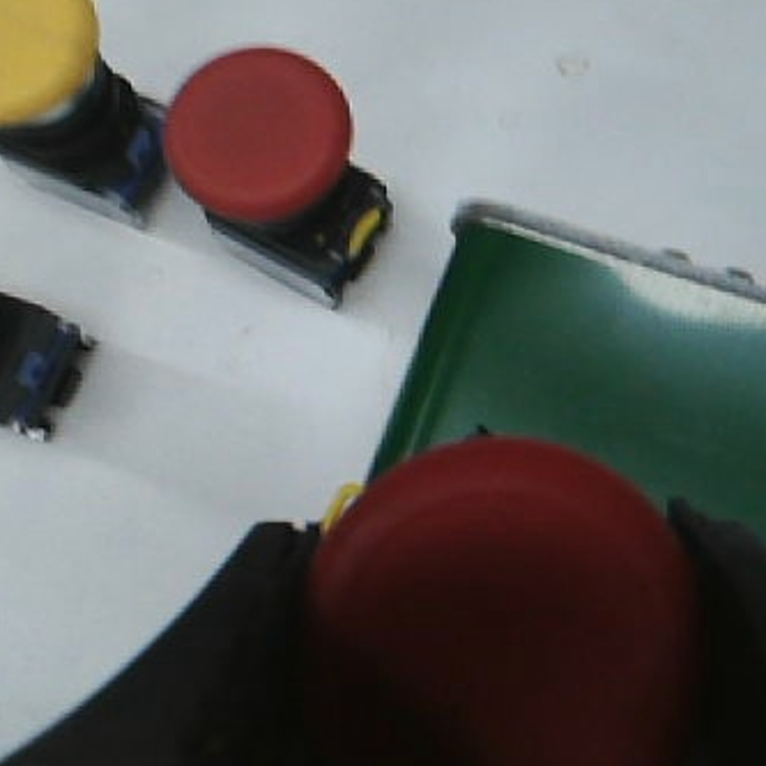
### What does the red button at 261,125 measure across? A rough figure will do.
4 cm

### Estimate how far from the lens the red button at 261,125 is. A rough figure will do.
23 cm

